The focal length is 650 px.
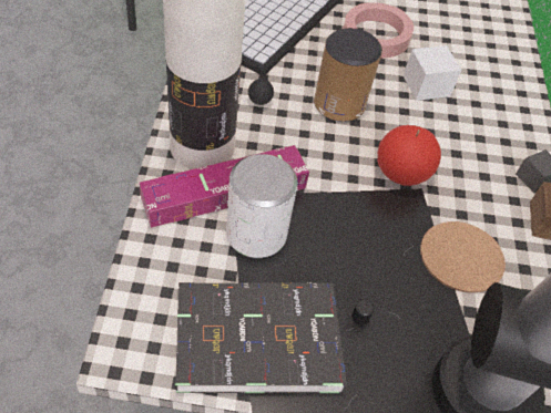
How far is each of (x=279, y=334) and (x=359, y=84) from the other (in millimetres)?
358

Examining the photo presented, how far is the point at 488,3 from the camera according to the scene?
1114 mm

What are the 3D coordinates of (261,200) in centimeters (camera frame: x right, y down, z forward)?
(-1.6, -0.6, 68.5)

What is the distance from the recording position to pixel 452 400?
0.659 metres

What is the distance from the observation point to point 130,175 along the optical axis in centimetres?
172.0

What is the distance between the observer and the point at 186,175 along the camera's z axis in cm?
79.2

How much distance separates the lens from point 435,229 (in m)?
0.818

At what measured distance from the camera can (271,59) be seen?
3.164 ft

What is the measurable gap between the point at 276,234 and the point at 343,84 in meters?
0.244

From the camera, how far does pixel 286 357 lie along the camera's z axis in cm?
67.9

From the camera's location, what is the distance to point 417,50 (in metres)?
0.944

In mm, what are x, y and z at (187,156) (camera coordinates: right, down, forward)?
(-113, -64, 825)

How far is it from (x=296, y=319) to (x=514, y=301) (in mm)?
229

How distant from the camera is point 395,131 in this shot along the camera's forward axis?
0.829 metres

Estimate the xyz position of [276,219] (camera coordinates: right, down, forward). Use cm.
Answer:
(0.1, 1.5, 71.1)

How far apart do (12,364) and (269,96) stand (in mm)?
894
